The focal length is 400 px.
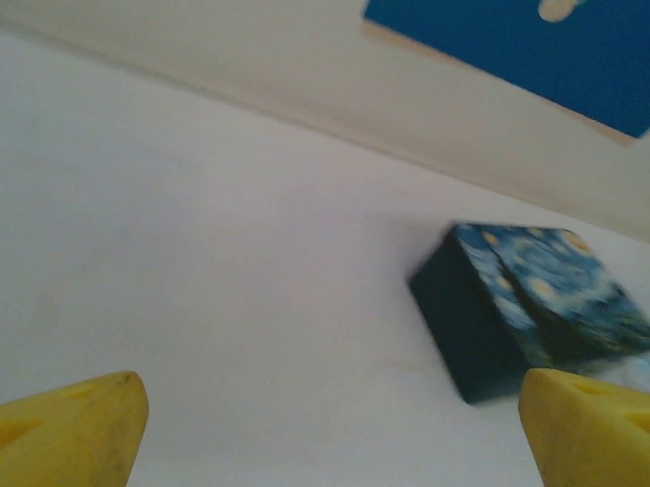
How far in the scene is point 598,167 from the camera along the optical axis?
0.565 m

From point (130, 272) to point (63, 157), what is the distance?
0.412 ft

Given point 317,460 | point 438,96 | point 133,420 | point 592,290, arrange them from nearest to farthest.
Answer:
1. point 133,420
2. point 317,460
3. point 592,290
4. point 438,96

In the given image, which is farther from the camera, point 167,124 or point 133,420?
point 167,124

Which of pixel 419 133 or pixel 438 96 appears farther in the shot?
pixel 419 133

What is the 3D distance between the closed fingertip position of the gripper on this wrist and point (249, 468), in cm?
16.5

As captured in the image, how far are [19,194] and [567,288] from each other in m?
0.424

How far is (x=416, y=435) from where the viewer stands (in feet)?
0.895

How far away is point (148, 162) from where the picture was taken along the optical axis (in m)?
0.350

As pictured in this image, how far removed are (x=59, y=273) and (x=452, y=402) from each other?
0.953 ft

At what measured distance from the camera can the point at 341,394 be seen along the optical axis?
10.74 inches

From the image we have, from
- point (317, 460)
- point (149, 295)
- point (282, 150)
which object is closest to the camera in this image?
point (317, 460)

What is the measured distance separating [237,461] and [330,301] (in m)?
0.136

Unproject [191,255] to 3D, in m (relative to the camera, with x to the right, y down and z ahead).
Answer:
(-0.102, 0.009, 0.303)

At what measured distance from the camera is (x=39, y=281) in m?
0.247

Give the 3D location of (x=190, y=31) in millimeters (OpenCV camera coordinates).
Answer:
(-146, -229, 429)

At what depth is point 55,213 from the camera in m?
0.283

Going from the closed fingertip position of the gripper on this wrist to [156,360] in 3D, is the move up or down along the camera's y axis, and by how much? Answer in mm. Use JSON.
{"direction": "down", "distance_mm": 37}

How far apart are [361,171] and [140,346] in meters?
0.307

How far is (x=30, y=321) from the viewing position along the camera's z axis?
0.758 feet

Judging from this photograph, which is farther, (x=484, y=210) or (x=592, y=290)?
(x=484, y=210)

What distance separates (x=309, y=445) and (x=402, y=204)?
0.285 meters

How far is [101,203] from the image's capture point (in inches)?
11.93

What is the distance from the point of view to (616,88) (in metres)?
0.483

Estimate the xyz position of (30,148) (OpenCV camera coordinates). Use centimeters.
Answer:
(-23.3, -7.5, 31.3)

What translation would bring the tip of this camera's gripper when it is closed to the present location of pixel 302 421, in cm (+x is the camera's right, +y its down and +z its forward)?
(-1.6, 7.8, 15.7)

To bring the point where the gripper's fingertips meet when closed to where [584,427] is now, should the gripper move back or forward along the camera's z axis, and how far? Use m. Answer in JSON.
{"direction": "back", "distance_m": 0.022}
